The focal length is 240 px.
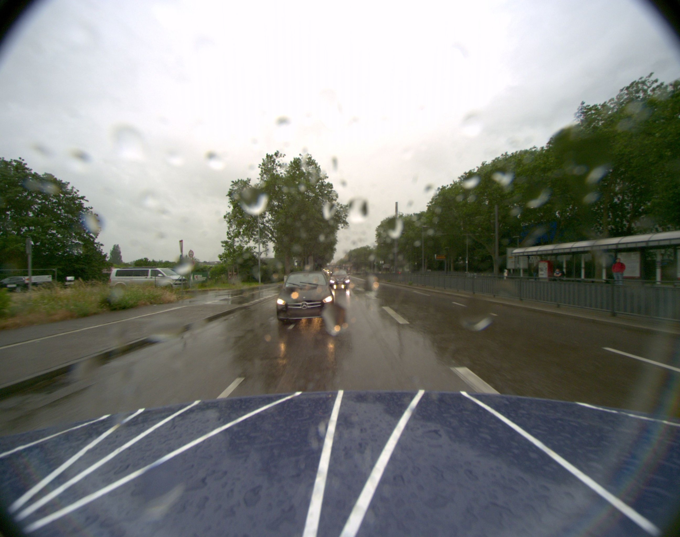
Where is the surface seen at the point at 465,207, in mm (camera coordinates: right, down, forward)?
(19642, -10099, 37896)

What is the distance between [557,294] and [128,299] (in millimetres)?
15488

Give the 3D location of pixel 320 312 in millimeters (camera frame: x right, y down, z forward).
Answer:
(-602, 1172, 6794)

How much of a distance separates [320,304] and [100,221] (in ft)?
147

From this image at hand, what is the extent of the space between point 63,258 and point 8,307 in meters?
34.0

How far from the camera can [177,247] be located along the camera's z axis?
12968 millimetres

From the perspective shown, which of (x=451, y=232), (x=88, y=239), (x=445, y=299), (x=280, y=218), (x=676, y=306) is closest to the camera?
(x=676, y=306)

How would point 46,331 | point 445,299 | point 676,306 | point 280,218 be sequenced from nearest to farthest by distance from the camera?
point 676,306, point 46,331, point 445,299, point 280,218

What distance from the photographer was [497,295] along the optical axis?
1022 centimetres

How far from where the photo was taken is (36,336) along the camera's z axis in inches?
230

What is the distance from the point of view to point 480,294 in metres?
11.3

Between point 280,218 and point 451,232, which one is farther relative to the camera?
point 451,232

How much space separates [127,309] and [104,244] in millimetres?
35897

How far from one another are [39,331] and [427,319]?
10.8 m

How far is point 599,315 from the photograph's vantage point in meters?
6.48

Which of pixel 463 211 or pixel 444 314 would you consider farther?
pixel 463 211

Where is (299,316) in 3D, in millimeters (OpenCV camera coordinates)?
(-1152, 1253, 6659)

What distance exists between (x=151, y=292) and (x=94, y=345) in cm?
649

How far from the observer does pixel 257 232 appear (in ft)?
107

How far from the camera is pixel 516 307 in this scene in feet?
28.7

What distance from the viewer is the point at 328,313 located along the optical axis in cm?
701

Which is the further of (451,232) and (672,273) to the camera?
(451,232)

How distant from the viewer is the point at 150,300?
10400 mm
